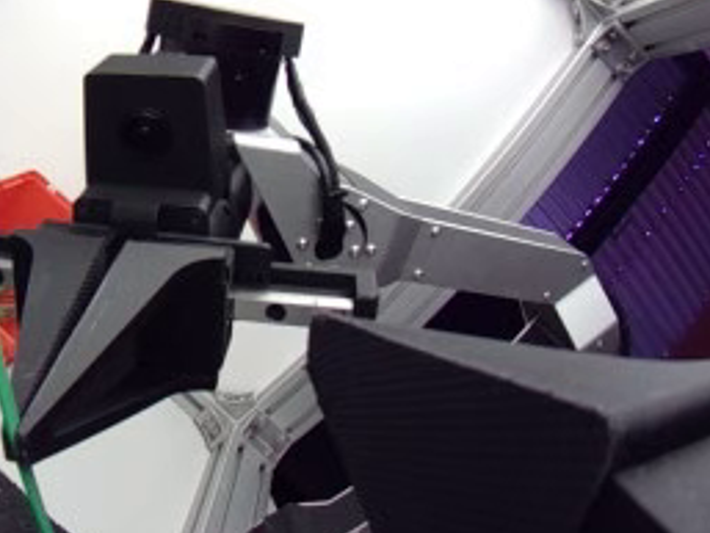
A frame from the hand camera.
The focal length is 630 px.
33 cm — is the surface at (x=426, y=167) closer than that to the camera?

no

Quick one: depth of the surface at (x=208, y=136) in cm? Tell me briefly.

Roughly 20.3 cm.

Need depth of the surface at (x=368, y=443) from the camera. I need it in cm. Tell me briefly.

Somewhere near 10.4 cm.

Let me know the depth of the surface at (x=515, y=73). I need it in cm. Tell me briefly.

Estimated at 79.2 cm.

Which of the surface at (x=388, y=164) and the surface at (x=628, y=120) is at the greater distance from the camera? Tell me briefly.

The surface at (x=628, y=120), it's more distant.

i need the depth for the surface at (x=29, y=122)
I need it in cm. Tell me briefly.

Around 74.7 cm.

